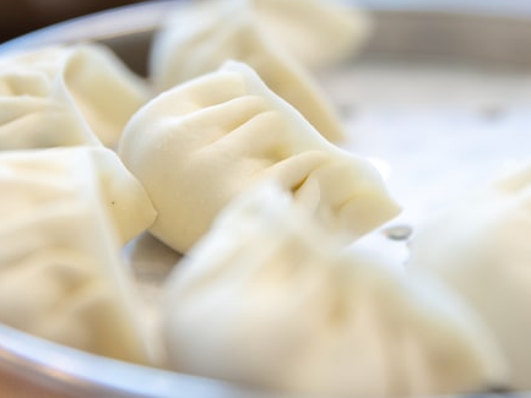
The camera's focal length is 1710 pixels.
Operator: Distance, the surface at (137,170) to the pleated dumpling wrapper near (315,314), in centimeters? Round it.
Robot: around 9 centimeters
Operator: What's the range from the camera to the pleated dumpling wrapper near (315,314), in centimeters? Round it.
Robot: around 34 centimeters
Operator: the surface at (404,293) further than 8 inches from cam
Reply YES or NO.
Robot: YES
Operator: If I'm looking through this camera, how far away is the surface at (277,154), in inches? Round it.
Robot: around 17 inches
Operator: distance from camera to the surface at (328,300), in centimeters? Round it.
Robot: around 35 centimeters
